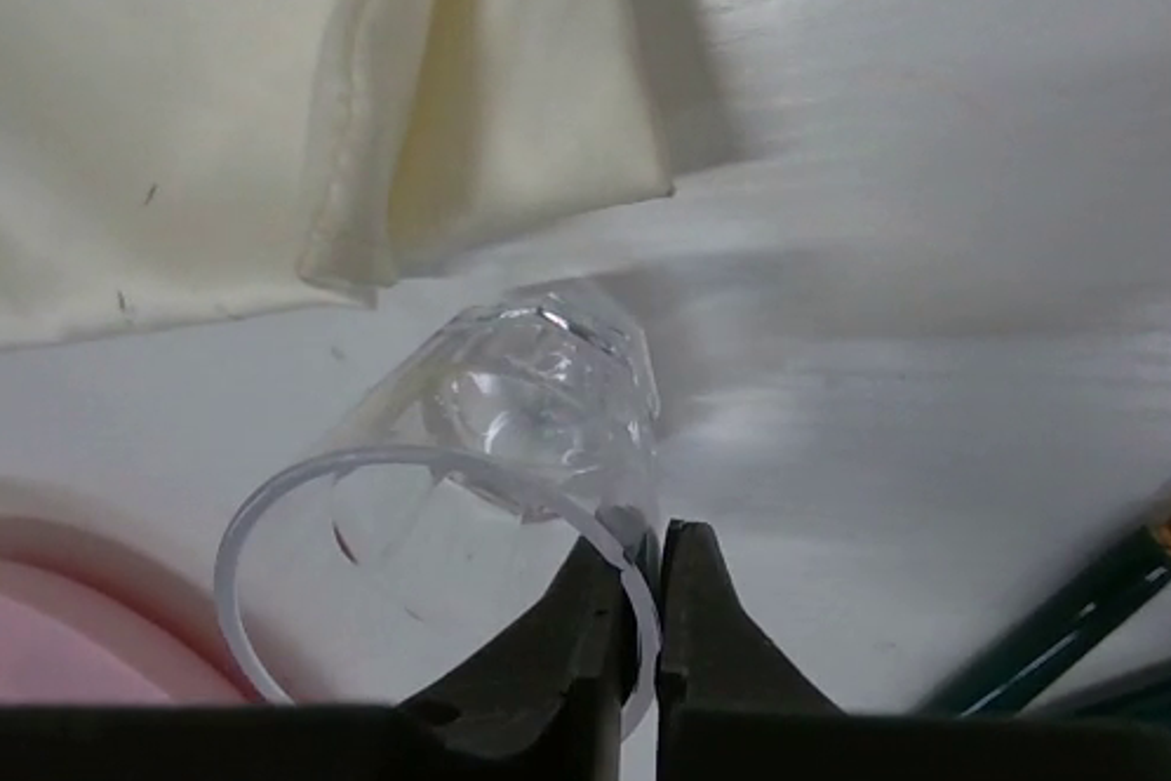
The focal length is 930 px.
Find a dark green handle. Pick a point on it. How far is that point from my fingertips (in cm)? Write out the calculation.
Where the fingertips would meet: pixel (654, 542), depth ≈ 14.9 cm
Dark green handle: pixel (1118, 584), depth ≈ 17.2 cm
Forward = object depth - fingertip depth = 17.2 - 14.9 = 2.3 cm
Right of the fingertips ≈ 8.6 cm
Down from the fingertips ≈ 1.1 cm
Distance = √(forward² + right² + down²) = √(2.3² + 8.6² + 1.1²) = 9.0 cm
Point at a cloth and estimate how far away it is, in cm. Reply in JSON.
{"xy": [224, 90], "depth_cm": 17.9}
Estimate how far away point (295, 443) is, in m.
0.227
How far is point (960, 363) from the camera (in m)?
0.168
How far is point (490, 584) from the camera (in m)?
0.214
